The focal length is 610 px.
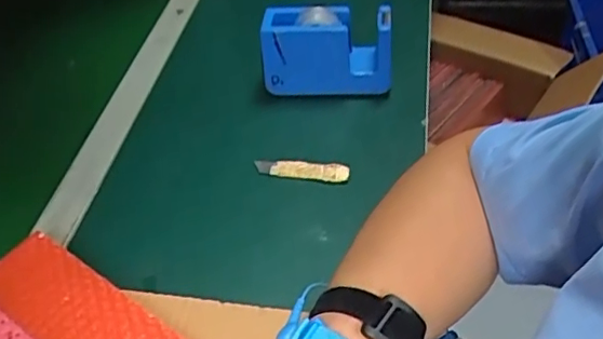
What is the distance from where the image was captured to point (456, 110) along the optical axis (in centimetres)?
148.3

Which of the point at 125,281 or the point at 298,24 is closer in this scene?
the point at 125,281

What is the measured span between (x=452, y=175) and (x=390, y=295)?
111 mm

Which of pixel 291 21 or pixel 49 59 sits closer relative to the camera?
pixel 291 21

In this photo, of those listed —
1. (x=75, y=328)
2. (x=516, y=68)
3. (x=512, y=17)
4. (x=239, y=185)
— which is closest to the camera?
(x=75, y=328)

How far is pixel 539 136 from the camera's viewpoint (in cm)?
40.9

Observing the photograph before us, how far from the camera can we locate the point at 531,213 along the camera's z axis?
395 mm

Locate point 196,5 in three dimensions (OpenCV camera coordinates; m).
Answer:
(-0.142, -0.221, 0.829)

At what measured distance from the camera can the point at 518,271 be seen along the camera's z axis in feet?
1.391

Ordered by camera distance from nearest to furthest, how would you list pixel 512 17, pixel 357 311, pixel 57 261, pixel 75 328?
pixel 357 311, pixel 75 328, pixel 57 261, pixel 512 17

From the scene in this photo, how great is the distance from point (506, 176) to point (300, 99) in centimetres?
28.2

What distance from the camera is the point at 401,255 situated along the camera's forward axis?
402 mm

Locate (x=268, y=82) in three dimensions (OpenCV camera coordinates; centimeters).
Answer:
(-3.4, -9.0, 63.7)

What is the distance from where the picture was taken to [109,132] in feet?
2.067

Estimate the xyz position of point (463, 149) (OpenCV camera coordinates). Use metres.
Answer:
(0.122, -0.015, 0.461)

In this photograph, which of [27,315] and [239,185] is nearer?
[27,315]

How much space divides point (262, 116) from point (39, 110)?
659mm

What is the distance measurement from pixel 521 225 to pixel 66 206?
40.3 cm

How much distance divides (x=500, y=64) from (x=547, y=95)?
21.7 cm

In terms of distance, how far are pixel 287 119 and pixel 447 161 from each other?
0.220 m

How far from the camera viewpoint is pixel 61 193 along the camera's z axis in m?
0.573

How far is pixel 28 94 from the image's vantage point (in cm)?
108.8

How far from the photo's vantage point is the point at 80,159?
23.24 inches
